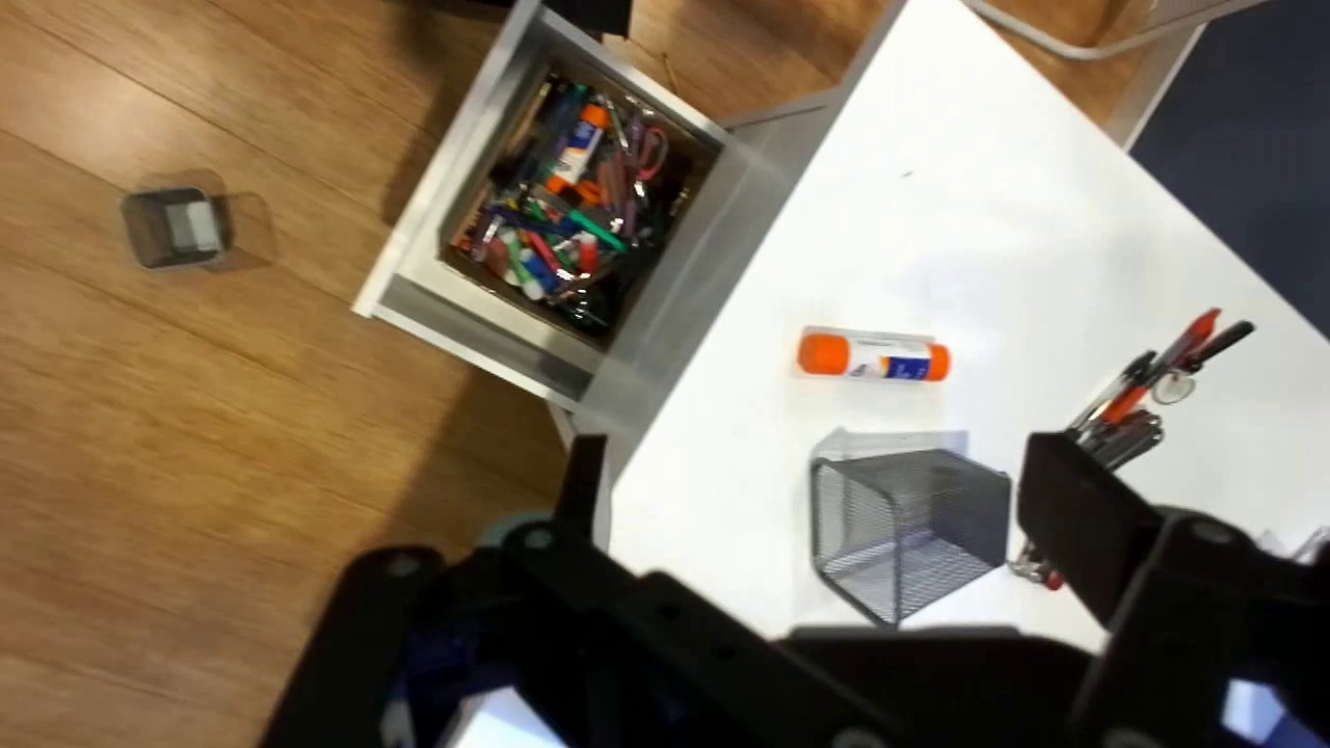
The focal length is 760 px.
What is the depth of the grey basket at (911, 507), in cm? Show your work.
Actual span ≈ 15.1 cm
Edges: (814, 540), (1007, 534)
Span in pixels = √((1007 − 814)² + (540 − 534)²) = 193 px
Depth = focal length × actual span / span in pixels = 760 × 15.1 / 193 = 59.5 cm
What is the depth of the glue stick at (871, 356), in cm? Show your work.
Actual span ≈ 10.4 cm
Edges: (800, 349), (948, 364)
Span in pixels = √((948 − 800)² + (364 − 349)²) = 149 px
Depth = focal length × actual span / span in pixels = 760 × 10.4 / 149 = 53.0 cm
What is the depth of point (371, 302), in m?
0.707
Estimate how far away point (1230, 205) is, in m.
1.034
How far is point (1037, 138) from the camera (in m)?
0.528
